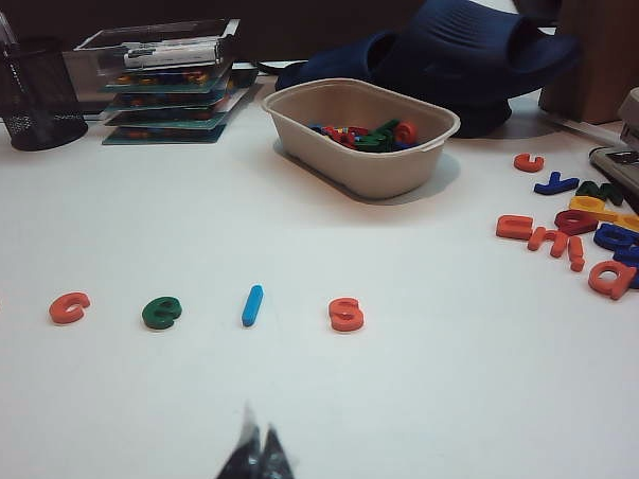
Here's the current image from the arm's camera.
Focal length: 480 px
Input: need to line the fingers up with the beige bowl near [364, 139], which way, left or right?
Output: right
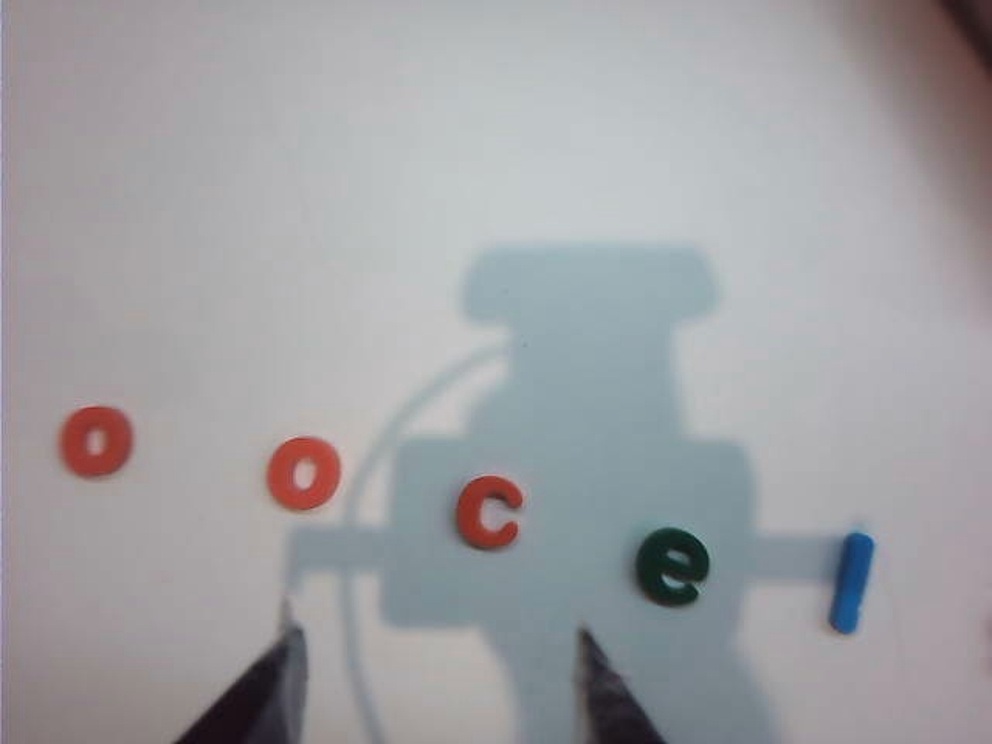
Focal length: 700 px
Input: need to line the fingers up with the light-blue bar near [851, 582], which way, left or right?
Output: right
